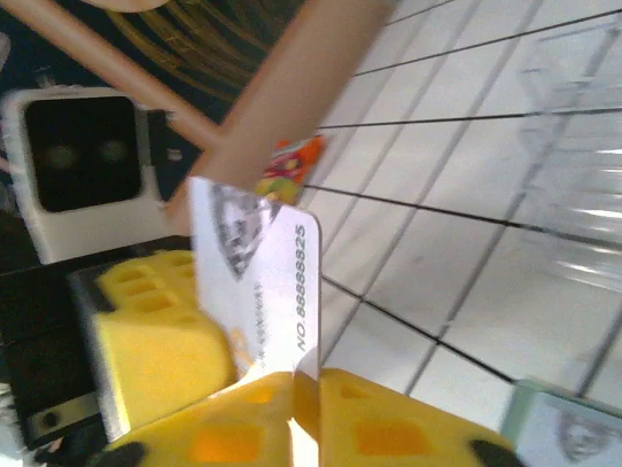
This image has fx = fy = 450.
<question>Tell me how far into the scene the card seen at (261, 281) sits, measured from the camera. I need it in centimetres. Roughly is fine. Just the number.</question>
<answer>9</answer>
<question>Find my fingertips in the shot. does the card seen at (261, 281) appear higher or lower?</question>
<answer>higher</answer>
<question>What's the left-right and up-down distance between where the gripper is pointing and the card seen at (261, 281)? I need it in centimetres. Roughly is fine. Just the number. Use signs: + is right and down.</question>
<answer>(-1, -2)</answer>
